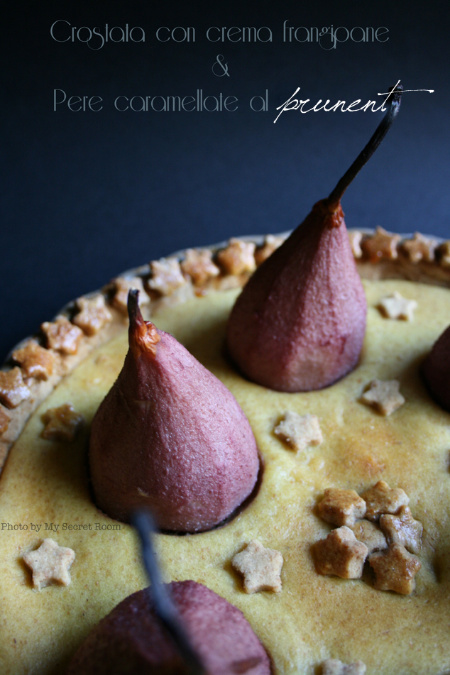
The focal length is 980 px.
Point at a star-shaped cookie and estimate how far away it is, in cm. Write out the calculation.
Location: (50, 563)
Edges: (33, 573), (74, 551)
Span in pixels = √((74 − 33)² + (573 − 551)²) = 47 px
Real span ≈ 1.5 cm
Distance = focal length × real span / span in pixels = 980 × 1.5 / 47 = 31.3 cm
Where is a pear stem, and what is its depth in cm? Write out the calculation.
Location: (368, 149)
Edges: (329, 209), (402, 86)
Span in pixels = √((402 − 329)² + (209 − 86)²) = 143 px
Real span ≈ 4.4 cm
Distance = focal length × real span / span in pixels = 980 × 4.4 / 143 = 30.2 cm
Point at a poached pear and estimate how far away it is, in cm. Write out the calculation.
Location: (305, 298)
Edges: (271, 387), (399, 87)
Span in pixels = √((399 − 271)² + (387 − 87)²) = 326 px
Real span ≈ 11.6 cm
Distance = focal length × real span / span in pixels = 980 × 11.6 / 326 = 34.9 cm
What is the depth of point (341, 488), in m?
0.336
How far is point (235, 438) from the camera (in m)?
0.317
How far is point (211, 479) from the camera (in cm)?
31.2
